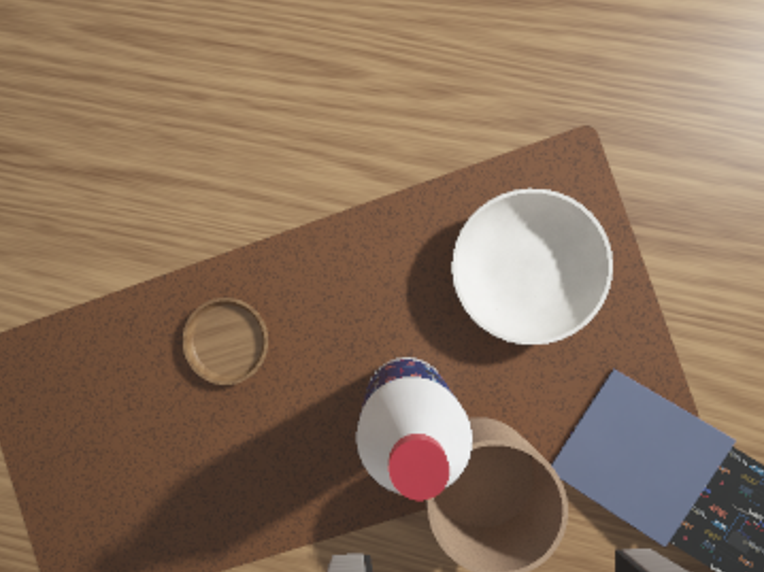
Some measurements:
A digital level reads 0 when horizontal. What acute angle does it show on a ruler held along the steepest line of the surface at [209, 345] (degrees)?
Roughly 0°
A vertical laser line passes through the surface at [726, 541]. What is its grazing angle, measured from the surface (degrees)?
Roughly 90°
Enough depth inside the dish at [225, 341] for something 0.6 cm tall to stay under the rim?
Yep
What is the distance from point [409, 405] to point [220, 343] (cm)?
Roughly 22.6 cm
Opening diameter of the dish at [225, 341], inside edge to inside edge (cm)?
Roughly 6.9 cm
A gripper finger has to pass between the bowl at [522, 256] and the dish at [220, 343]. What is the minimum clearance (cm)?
Roughly 16.2 cm
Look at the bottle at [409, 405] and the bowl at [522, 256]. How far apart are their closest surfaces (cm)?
Roughly 5.0 cm
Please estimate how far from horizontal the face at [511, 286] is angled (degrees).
Roughly 0°
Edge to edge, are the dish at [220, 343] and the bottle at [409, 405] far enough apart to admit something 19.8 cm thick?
Nope
